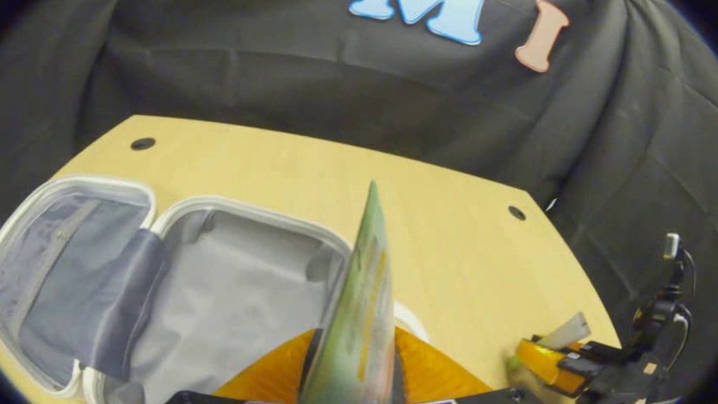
[request] Where along the depth axis is the suitcase at pixel 164,301, counting from the camera?
[reply] 0.23 m
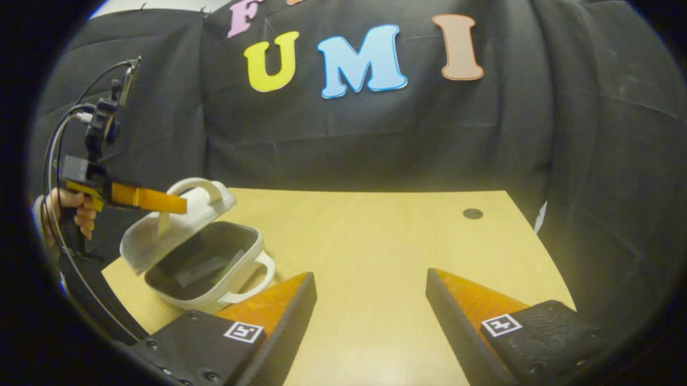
[request] Where along the depth axis is the spot at pixel 464,167, counting from the camera?
[reply] 0.72 m
